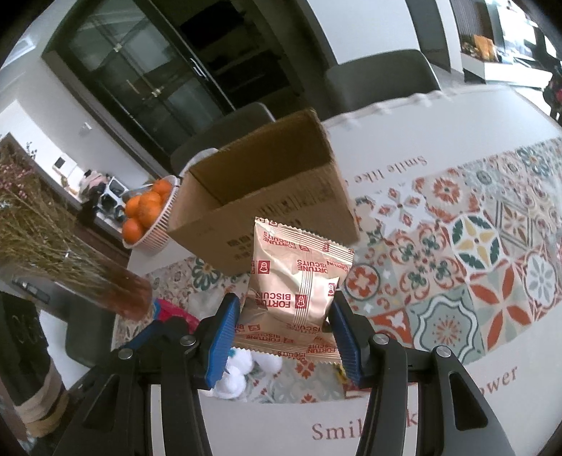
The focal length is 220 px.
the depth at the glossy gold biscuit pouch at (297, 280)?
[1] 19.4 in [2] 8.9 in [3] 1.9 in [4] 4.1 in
4
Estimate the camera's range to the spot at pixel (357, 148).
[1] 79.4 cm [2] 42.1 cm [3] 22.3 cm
2
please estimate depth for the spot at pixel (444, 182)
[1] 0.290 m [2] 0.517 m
1
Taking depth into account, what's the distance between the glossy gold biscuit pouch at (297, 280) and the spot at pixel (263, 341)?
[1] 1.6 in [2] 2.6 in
1
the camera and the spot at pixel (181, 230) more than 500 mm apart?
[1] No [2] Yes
1
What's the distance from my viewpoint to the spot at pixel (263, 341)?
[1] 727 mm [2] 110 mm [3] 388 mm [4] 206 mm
2
